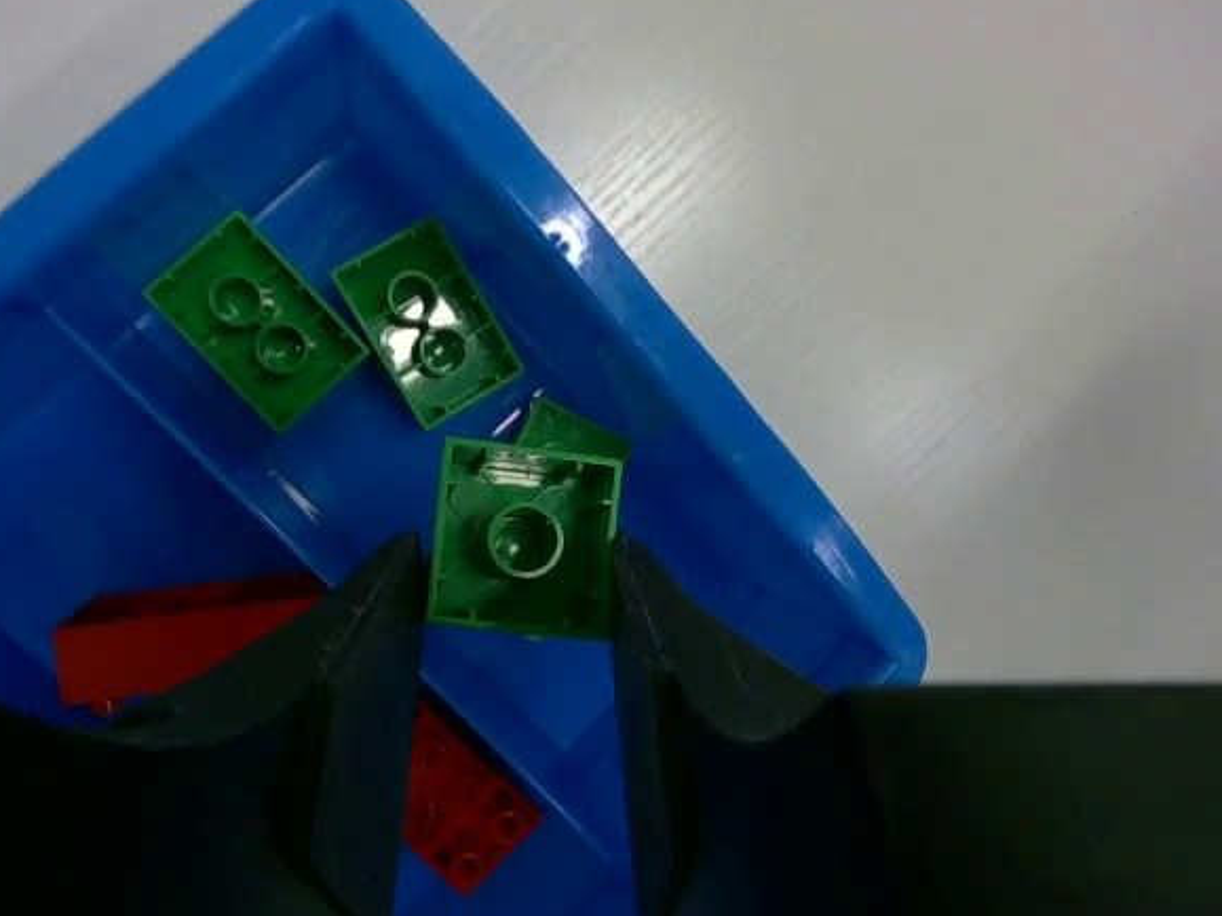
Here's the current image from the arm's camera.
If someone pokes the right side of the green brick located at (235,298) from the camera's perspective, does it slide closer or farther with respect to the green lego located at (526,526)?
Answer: farther
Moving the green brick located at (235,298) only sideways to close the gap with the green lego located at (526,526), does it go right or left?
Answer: right
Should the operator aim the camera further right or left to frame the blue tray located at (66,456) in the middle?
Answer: left
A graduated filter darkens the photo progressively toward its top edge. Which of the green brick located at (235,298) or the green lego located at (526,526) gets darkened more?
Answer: the green brick
